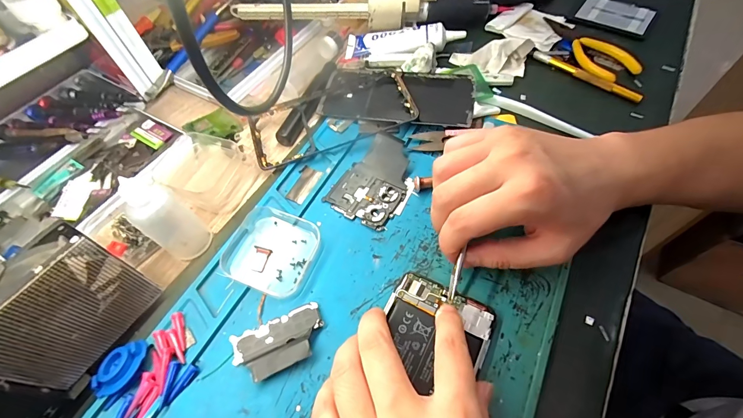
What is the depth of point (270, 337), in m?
0.232
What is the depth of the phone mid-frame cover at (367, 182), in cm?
30.3
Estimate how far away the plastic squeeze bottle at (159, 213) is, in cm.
25.9
